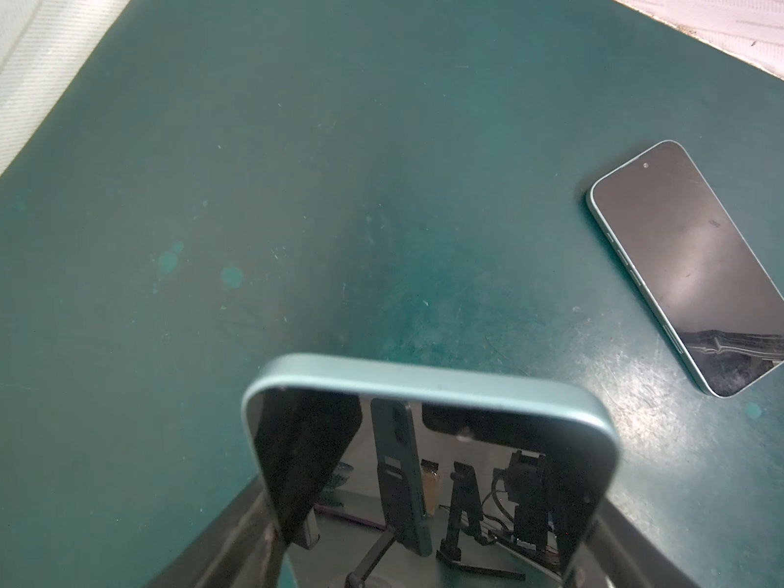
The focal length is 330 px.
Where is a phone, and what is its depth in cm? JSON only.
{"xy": [725, 315], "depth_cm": 20.6}
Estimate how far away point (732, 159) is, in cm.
22.7
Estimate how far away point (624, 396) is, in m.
0.205
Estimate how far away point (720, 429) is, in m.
0.202
